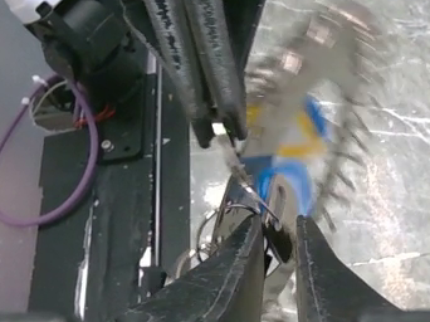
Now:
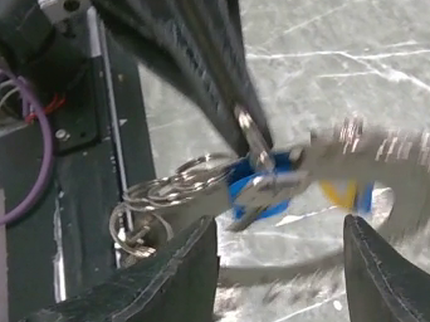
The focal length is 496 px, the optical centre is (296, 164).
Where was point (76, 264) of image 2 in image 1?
[99, 275]
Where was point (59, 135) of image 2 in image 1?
[105, 145]
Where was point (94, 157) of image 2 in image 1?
[134, 172]
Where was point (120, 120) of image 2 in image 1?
[163, 139]
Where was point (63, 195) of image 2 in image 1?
[98, 204]
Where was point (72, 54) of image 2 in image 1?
[130, 68]
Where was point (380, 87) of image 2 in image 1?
[422, 151]
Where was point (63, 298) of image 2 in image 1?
[81, 307]
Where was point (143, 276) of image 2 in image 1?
on the gripper
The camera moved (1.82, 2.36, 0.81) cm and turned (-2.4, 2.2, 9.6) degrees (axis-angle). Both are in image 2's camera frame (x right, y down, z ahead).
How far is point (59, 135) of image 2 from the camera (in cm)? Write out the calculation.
Match in image 1: (105, 145)
Lens distortion: small
With the camera's turn undone = (105, 145) rotated by (2.4, -2.2, -9.6) degrees = (80, 158)
Parallax in y = 158 − 135 = 23 px
Pixels from centre = 158 − 164 = -6 px
Depth = (focal length × move down − pixels from centre × move ahead) / parallax = (496 × 2.36 − (-6) × 0.81) / 23 = (1170.56 − (-4.86)) / 23 = 1175.42 / 23 = 51.1 cm
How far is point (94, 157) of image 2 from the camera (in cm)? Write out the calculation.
Match in image 1: (134, 172)
Lens distortion: small
With the camera's turn undone = (134, 172) rotated by (2.4, -2.2, -9.6) degrees = (115, 180)
Parallax in y = 180 − 157 = 23 px
Pixels from centre = 180 − 164 = 16 px
Depth = (focal length × move down − pixels from centre × move ahead) / parallax = (496 × 2.36 − 16 × 0.81) / 23 = (1170.56 − 12.96) / 23 = 1157.6 / 23 = 50.3 cm
